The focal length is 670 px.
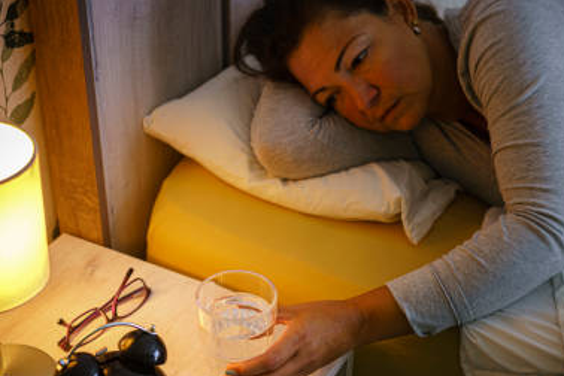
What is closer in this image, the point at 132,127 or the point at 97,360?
the point at 97,360

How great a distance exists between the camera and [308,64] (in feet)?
3.75

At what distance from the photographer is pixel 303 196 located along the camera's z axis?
1180mm

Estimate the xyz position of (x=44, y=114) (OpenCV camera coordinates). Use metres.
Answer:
(-0.37, -0.12, 1.09)

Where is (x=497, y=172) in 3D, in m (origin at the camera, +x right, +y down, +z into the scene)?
(0.33, -0.02, 1.00)

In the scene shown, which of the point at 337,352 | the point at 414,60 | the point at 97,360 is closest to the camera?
the point at 97,360

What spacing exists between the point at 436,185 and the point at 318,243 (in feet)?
0.89

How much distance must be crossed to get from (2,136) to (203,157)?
1.45 feet

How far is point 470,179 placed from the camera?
1231 millimetres

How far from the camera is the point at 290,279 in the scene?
1120mm

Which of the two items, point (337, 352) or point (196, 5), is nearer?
point (337, 352)

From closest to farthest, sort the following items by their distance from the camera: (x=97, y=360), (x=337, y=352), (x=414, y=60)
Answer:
(x=97, y=360)
(x=337, y=352)
(x=414, y=60)

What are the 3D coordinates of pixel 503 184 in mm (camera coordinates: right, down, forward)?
(336, -6, 984)

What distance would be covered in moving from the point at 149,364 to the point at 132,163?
50 centimetres

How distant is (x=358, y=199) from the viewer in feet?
3.77

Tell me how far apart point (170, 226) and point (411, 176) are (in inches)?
17.4

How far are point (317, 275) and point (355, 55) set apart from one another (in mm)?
366

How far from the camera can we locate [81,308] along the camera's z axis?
1.03 m

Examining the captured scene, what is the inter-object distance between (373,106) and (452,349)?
420 millimetres

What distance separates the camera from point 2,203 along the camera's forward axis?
71cm

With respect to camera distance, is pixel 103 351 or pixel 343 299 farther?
pixel 343 299

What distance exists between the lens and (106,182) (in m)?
1.13

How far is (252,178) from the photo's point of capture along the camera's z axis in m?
1.21
